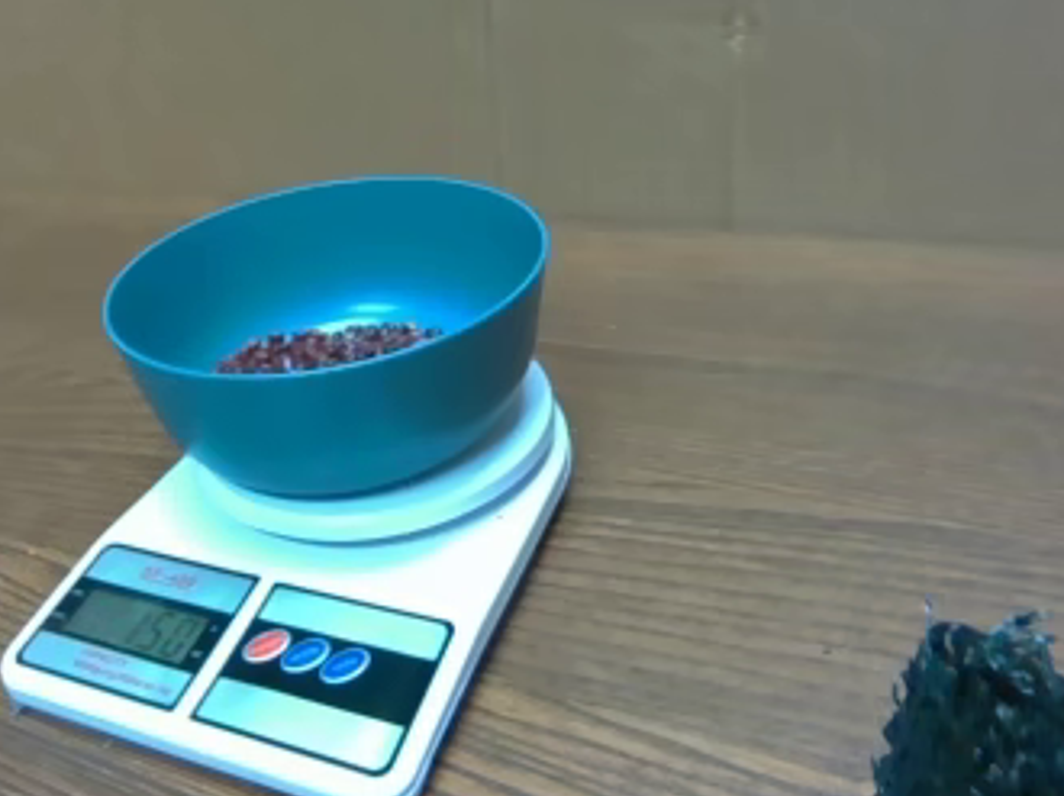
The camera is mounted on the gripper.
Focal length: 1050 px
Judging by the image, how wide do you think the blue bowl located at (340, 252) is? The blue bowl located at (340, 252): about 0.137 m.
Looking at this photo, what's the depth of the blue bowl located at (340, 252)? It's about 0.472 m away.
